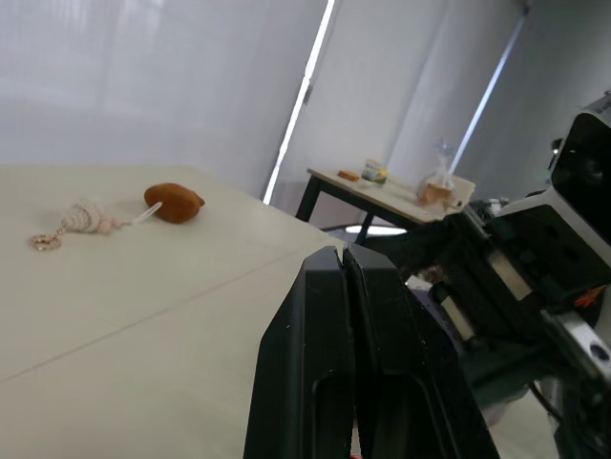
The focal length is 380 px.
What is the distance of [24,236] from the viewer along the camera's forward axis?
0.388m

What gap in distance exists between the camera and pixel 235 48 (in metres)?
0.991

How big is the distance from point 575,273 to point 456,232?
0.145 ft

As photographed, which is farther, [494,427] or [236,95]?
[236,95]

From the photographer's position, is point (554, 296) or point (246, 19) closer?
point (554, 296)

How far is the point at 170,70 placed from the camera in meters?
0.857

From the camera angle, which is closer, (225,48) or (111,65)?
(111,65)

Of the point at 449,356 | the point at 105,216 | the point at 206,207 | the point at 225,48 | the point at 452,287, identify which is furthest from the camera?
the point at 225,48

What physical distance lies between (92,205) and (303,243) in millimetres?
340

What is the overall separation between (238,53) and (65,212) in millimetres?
719

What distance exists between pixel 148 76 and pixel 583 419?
916 mm

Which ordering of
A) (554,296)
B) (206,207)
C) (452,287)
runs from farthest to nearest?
(206,207)
(452,287)
(554,296)

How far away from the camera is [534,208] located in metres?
0.144

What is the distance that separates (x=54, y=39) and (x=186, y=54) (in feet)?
0.958

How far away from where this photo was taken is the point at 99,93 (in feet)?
2.448

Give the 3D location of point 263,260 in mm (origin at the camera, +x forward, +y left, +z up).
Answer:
(537, 63, -45)

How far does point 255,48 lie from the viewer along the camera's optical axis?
105.3 cm

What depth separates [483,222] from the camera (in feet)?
0.481

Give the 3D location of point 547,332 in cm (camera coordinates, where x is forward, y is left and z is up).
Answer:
(12.9, -8.4, -3.6)

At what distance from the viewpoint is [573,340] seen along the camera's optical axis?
12.1 cm

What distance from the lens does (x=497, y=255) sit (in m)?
0.139

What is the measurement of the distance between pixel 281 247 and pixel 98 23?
54.8 cm

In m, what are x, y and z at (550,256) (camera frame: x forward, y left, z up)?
(0.131, -0.086, -0.010)
